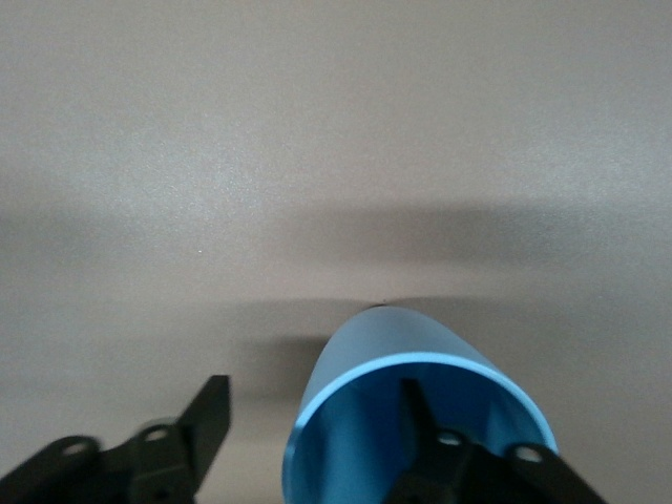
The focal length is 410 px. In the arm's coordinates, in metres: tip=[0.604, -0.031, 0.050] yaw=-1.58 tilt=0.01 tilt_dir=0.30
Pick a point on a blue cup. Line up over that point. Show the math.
Blue cup: pixel (347, 457)
Where the gripper would land: (313, 410)
Error right in the picture: about 0.013 m
Error up in the picture: about -0.023 m
Picture right, in the arm's axes = (cos(yaw), sin(yaw)) = (cos(-1.58), sin(-1.58)) = (-0.009, -1.000)
Picture up, in the arm's axes = (-sin(yaw), cos(yaw)) = (1.000, -0.009)
Move = error right * picture right + error up * picture up = 0.013 * (-0.009, -1.000) + (-0.023) * (1.000, -0.009) = (-0.023, -0.013) m
Goal = tip + move = (0.604, -0.031) + (-0.023, -0.013) = (0.581, -0.044) m
Distance to move = sqrt((-0.023)^2 + (-0.013)^2) = 0.026 m
Already lined up (within 0.02 m)? 0.026 >= 0.02, so no
